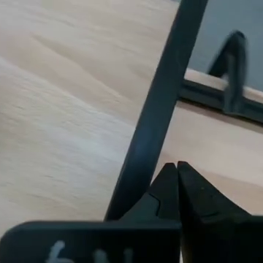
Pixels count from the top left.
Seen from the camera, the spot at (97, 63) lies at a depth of 0.289 m.
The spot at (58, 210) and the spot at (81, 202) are 0.024 m apart.
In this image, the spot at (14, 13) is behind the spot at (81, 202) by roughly 0.056 m.
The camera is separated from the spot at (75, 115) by 0.274 m.
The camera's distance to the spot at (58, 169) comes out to 0.260 m.
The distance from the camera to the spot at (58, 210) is 0.250 m.
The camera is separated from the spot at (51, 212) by 0.250 m.
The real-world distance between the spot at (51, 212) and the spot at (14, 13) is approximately 0.245 m.
